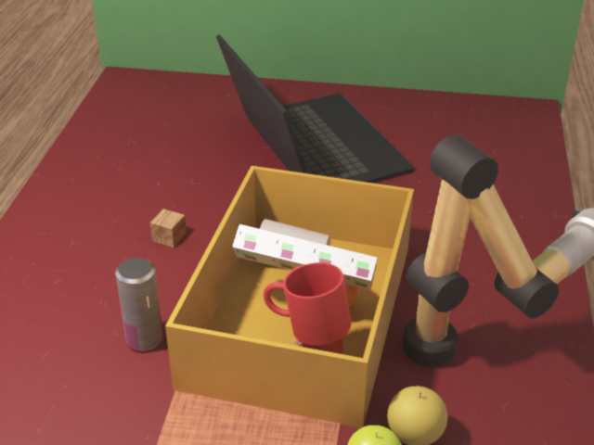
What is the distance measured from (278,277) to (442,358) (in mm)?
295

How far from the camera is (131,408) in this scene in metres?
1.199

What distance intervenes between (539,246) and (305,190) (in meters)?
0.392

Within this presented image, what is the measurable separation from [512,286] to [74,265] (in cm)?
68.0

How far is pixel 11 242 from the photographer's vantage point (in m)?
1.480

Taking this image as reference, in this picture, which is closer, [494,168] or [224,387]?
[494,168]

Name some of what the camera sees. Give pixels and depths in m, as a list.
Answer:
- laptop [316, 130]: 1.738 m
- box [303, 254]: 1.259 m

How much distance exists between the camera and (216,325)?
1320 mm

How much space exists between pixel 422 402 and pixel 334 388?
111mm

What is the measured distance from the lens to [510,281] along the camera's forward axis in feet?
3.861

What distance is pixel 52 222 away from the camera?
1525 mm

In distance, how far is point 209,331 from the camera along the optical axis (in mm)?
1143

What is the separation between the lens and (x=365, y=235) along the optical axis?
1.462 meters

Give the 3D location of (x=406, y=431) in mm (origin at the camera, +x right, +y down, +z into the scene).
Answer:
(134, 257, 1114)

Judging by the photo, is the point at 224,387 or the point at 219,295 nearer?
the point at 224,387

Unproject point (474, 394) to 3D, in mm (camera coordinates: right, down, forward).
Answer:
(239, 231, 1219)

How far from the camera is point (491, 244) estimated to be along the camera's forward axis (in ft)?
3.765

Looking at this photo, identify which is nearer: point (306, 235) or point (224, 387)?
point (224, 387)
